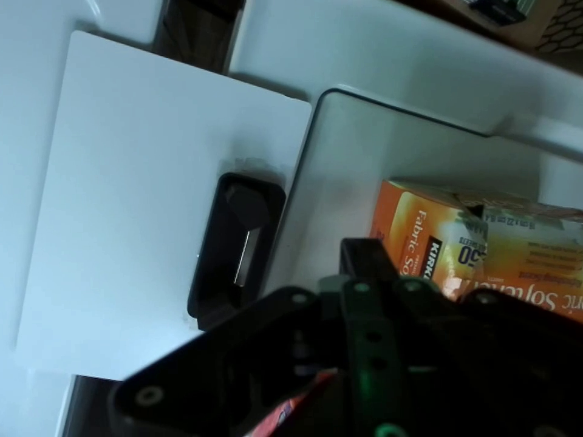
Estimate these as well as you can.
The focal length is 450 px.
The front-to-back separation from pixel (283, 399) back to pixel (393, 247) is 0.259m.
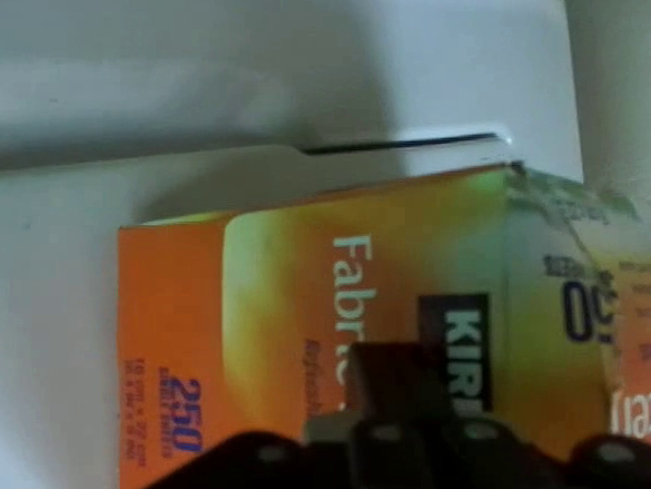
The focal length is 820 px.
The front-to-back separation from pixel (80, 461) back to pixel (236, 41) is 0.066m.
